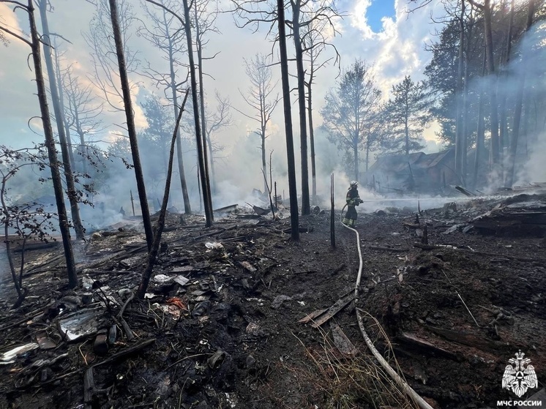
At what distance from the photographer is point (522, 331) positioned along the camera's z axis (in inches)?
115

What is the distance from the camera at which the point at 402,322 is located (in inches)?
132

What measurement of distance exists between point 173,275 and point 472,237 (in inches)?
346

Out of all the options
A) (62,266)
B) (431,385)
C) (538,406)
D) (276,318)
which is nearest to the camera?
(538,406)

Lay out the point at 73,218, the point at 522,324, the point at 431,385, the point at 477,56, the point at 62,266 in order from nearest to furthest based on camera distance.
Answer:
1. the point at 431,385
2. the point at 522,324
3. the point at 62,266
4. the point at 73,218
5. the point at 477,56

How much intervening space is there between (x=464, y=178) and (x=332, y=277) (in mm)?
21465

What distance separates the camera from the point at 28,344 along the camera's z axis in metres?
3.22

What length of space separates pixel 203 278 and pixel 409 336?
4058 millimetres

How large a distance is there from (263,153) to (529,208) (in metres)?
20.3

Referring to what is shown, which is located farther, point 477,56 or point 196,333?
point 477,56

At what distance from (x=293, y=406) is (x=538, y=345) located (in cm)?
297

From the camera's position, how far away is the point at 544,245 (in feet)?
18.6

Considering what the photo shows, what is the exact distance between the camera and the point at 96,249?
878cm

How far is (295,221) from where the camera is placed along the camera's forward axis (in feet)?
27.2

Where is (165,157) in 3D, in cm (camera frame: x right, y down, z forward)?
(-1650, -721, 3488)

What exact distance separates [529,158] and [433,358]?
3118 cm

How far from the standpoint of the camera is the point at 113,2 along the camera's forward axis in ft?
18.3

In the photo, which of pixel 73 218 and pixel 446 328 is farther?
pixel 73 218

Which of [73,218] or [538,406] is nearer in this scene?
[538,406]

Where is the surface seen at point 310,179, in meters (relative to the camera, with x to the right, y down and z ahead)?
(5.67, -3.74, 34.09)

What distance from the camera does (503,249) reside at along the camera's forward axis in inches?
234

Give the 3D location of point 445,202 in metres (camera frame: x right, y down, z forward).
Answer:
(10.82, -0.14, 14.23)

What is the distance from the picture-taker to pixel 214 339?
137 inches
